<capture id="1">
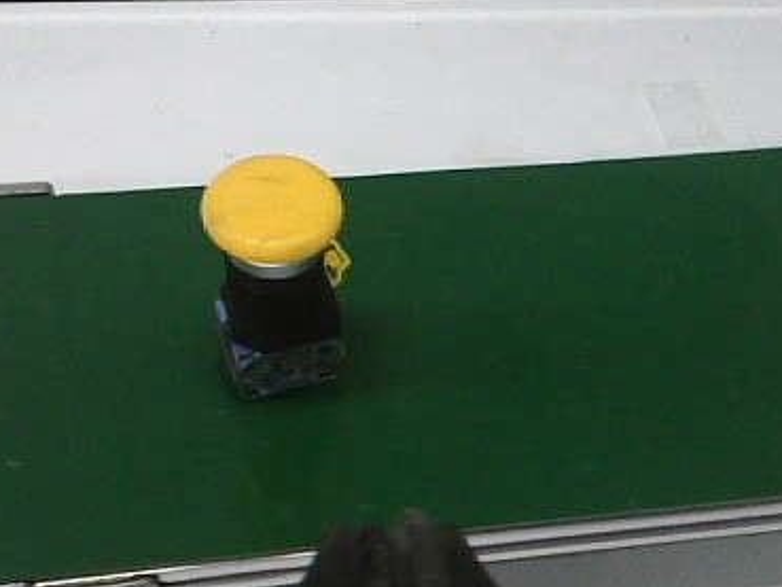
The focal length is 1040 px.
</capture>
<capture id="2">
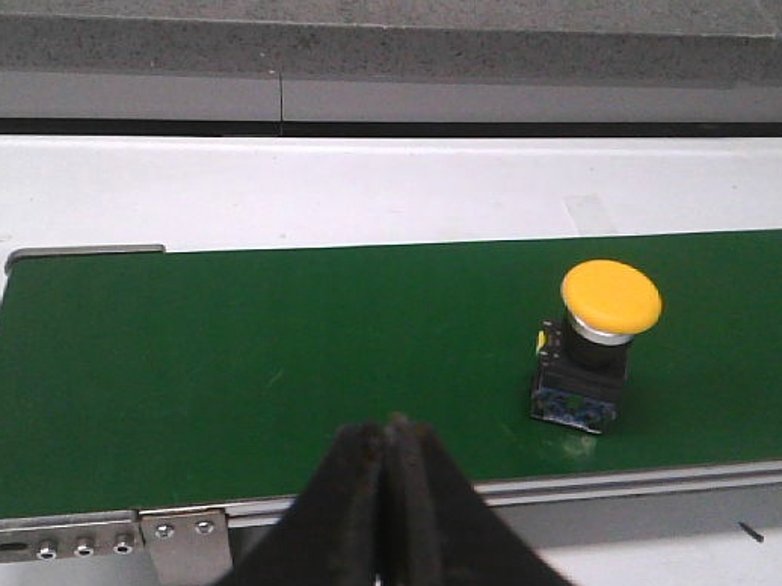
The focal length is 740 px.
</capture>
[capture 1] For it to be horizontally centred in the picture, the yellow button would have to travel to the right.
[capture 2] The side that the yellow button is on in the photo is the right.
